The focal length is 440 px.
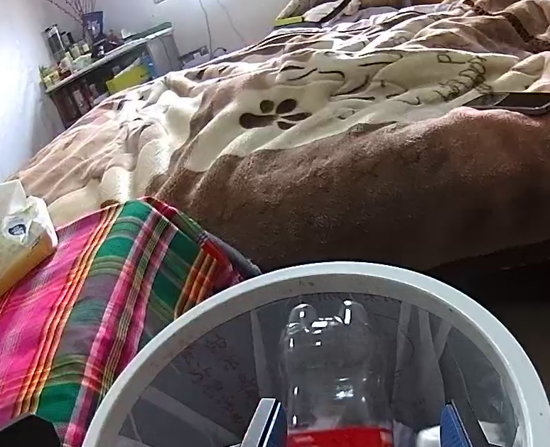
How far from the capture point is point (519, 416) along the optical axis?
0.468 ft

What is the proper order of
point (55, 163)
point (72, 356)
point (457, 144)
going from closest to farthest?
point (72, 356) → point (457, 144) → point (55, 163)

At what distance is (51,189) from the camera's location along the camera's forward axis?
880 mm

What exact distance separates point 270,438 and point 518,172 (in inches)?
19.38

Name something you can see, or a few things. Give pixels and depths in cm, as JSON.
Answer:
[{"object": "bed", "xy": [438, 131], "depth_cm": 51.9}]

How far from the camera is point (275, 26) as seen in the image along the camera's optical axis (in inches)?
88.14

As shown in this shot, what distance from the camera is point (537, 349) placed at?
2.192 feet

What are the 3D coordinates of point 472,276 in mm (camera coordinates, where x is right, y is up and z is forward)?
(262, -66, 540)

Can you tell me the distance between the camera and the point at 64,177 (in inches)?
36.06

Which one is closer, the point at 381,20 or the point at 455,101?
the point at 455,101

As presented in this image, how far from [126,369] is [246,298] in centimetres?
8.8

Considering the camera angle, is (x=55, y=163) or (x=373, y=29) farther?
(x=373, y=29)

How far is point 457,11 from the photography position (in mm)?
1215

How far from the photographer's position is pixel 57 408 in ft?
0.800

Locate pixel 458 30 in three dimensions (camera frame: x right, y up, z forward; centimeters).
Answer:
(40.5, 47.9, 90.7)

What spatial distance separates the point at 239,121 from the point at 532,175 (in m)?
0.493

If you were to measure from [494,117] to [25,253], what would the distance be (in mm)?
581

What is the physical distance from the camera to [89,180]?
848mm
